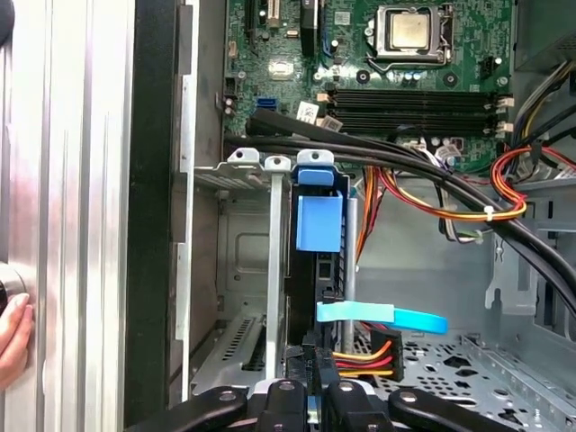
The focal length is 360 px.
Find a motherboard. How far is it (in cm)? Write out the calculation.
Location: (371, 67)
Endpoints: (225, 86), (509, 86)
Span in the image = 509 - 225 = 284 px
True span ≈ 24.4 cm
Depth = focal length * true span / span in the image = 360 * 24.4 / 284 = 30.9 cm
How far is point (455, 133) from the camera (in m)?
0.298
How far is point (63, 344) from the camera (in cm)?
33.6
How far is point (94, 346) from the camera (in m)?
0.335
